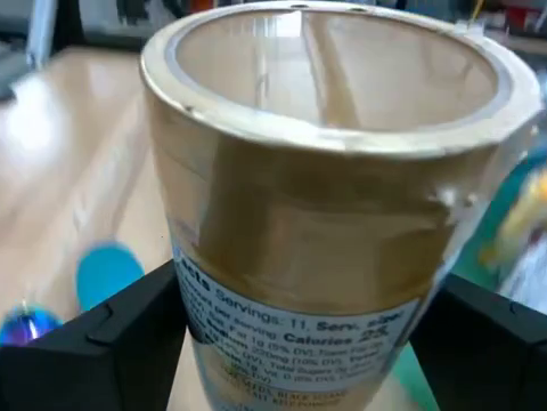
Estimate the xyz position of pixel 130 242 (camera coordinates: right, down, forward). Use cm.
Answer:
(-9.6, 2.5, 24.3)

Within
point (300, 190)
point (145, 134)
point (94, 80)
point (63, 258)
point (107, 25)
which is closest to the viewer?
point (300, 190)

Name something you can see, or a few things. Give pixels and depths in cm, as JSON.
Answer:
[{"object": "jar", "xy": [328, 194], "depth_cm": 4.4}]

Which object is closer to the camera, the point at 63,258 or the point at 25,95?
the point at 63,258

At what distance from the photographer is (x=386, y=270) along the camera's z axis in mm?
54

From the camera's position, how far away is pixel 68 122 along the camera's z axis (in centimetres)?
37.7

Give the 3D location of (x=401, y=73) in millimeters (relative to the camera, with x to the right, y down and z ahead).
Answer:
(26, -27, 77)

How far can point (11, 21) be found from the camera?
555mm

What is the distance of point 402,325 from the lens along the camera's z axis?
0.226 ft

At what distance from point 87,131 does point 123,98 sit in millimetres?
106

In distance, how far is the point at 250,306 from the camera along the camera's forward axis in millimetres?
61

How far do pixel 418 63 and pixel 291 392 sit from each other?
0.07 m

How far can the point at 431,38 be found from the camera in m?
0.07

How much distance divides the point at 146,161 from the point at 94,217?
0.09 m

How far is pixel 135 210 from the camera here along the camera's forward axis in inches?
10.71

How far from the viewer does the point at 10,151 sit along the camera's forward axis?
0.31m

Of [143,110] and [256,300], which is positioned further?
[143,110]

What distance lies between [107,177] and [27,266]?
110 mm
